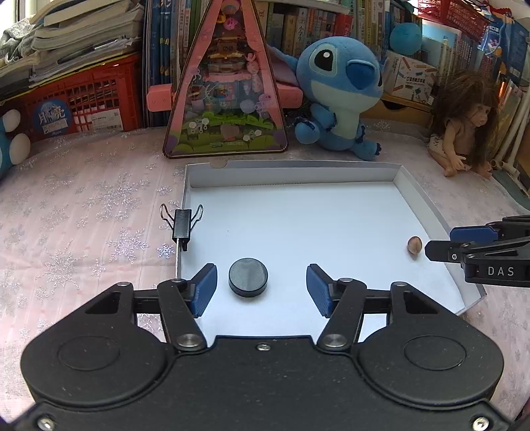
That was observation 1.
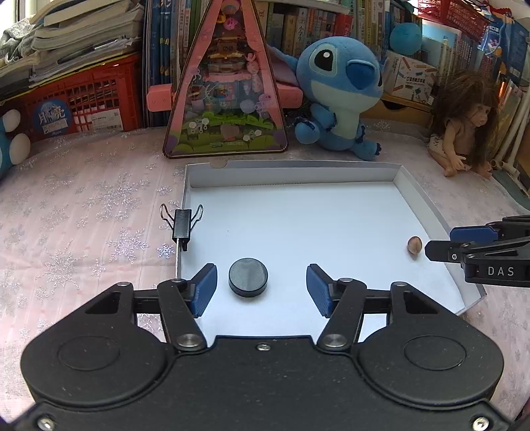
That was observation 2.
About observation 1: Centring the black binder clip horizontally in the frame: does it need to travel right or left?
Right.
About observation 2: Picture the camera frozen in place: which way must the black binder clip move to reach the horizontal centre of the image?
Right.
